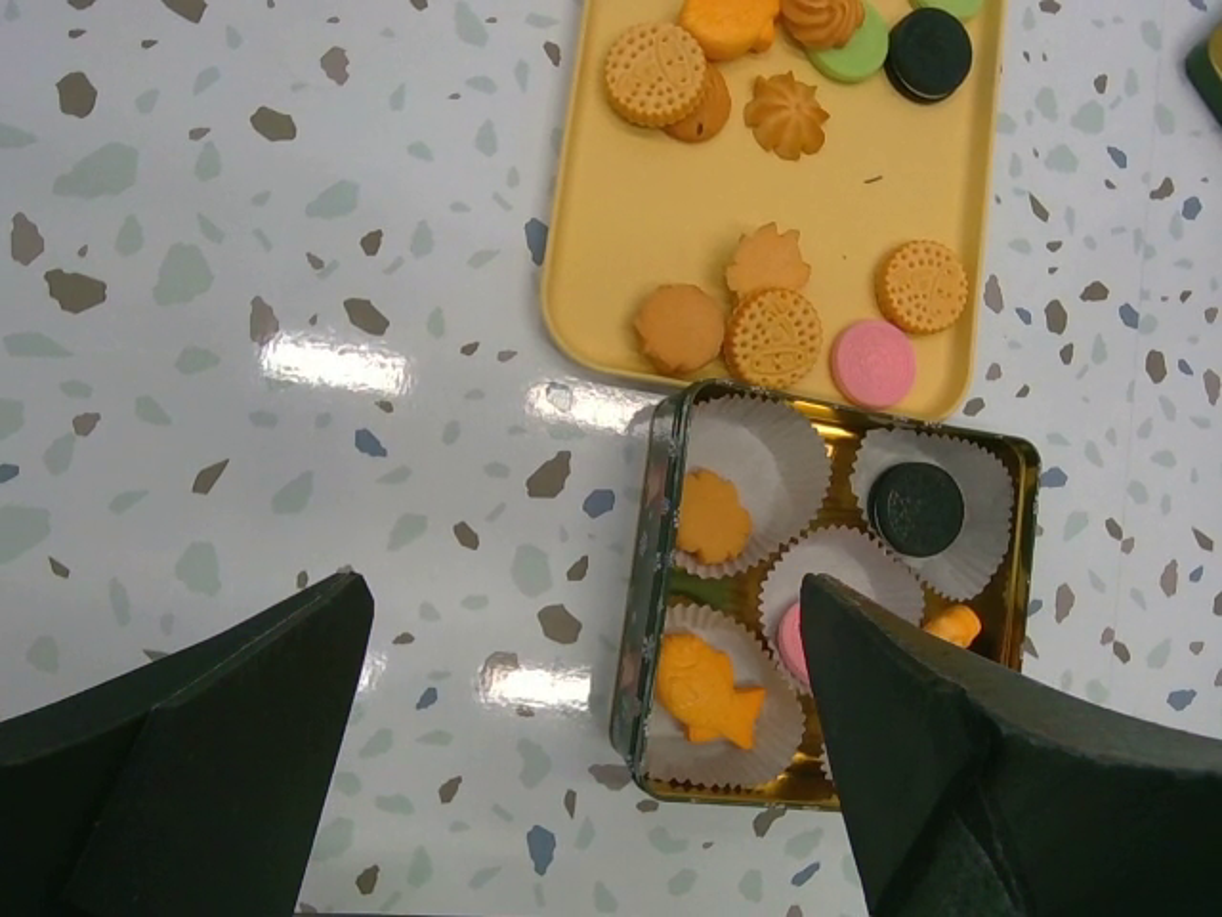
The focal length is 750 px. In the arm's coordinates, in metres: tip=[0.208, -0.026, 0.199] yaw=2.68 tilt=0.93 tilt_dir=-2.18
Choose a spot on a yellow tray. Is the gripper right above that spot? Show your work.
Yellow tray: pixel (611, 214)
Going straight down, the gripper lands at: (516, 547)
Offset right in the picture ~ 0.041 m
Offset up in the picture ~ 0.156 m
Picture right, in the arm's axes = (cos(yaw), sin(yaw)) = (cos(2.68), sin(2.68)) = (-0.895, 0.445)
Picture up, in the arm's axes = (-sin(yaw), cos(yaw)) = (-0.445, -0.895)
Move = offset right * picture right + offset up * picture up = 0.041 * (-0.895, 0.445) + 0.156 * (-0.445, -0.895) = (-0.106, -0.121) m
Target = tip + move = (0.208, -0.026) + (-0.106, -0.121) = (0.102, -0.147) m
Length of the move = sqrt((-0.106)**2 + (-0.121)**2) = 0.161 m
Lined up (within 0.02 m)? 0.161 >= 0.02, so no
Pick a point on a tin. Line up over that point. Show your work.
Tin: pixel (644, 575)
Going straight down, the gripper lands at: (516, 547)
Offset right in the picture ~ 0.052 m
Offset up in the picture ~ -0.011 m
Picture right, in the arm's axes = (cos(yaw), sin(yaw)) = (cos(2.68), sin(2.68)) = (-0.895, 0.445)
Picture up, in the arm's axes = (-sin(yaw), cos(yaw)) = (-0.445, -0.895)
Move = offset right * picture right + offset up * picture up = 0.052 * (-0.895, 0.445) + (-0.011) * (-0.445, -0.895) = (-0.042, 0.033) m
Target = tip + move = (0.208, -0.026) + (-0.042, 0.033) = (0.166, 0.007) m
Length of the move = sqrt((-0.042)**2 + 0.033**2) = 0.053 m
Lined up before the move (within 0.02 m)? 0.053 >= 0.02, so no
